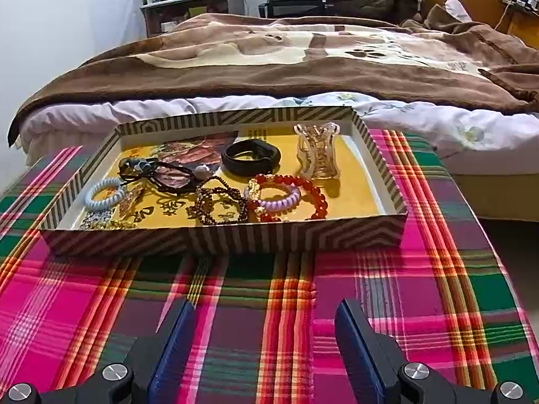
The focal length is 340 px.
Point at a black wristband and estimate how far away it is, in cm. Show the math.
Pixel: (266, 155)
Edge pixels: (221, 162), (280, 153)
Size in pixels = sqrt((280 - 221)**2 + (162 - 153)**2) = 60 px
Real size ~ 6.4 cm
Depth = focal length * real size / size in pixels = 340 * 6.4 / 60 = 36.3 cm
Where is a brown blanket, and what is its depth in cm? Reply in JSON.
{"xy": [445, 61], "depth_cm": 101.8}
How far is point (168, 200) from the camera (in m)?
0.330
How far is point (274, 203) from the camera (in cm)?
30.2
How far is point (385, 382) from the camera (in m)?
0.071
